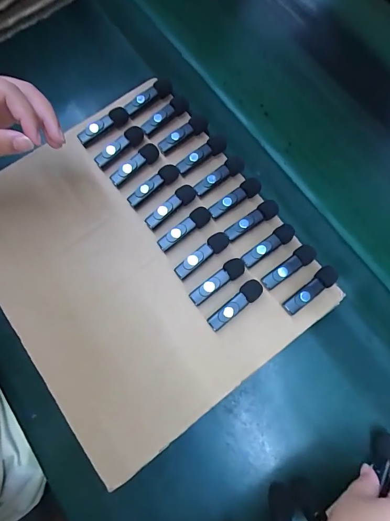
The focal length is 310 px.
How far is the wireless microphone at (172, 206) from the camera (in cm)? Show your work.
Opposite edges: (146, 223), (193, 188)
True span parallel to the image plane ≈ 6.4 cm
Apparent span = √((193 - 146)² + (223 - 188)²) = 59 px
Depth = focal length × true span / apparent span = 310 × 6.4 / 59 = 33.6 cm
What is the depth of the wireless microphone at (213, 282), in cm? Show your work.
Opposite edges: (191, 300), (243, 262)
True span parallel to the image plane ≈ 6.6 cm
Apparent span = √((243 - 191)² + (300 - 262)²) = 64 px
Depth = focal length × true span / apparent span = 310 × 6.6 / 64 = 32.0 cm
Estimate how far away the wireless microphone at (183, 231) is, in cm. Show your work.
Opposite edges: (159, 246), (208, 211)
True span parallel to the image plane ≈ 6.6 cm
Apparent span = √((208 - 159)² + (246 - 211)²) = 60 px
Depth = focal length × true span / apparent span = 310 × 6.6 / 60 = 34.1 cm
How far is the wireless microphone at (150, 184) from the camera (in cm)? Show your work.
Opposite edges: (128, 202), (177, 167)
True span parallel to the image plane ≈ 6.6 cm
Apparent span = √((177 - 128)² + (202 - 167)²) = 60 px
Depth = focal length × true span / apparent span = 310 × 6.6 / 60 = 34.1 cm
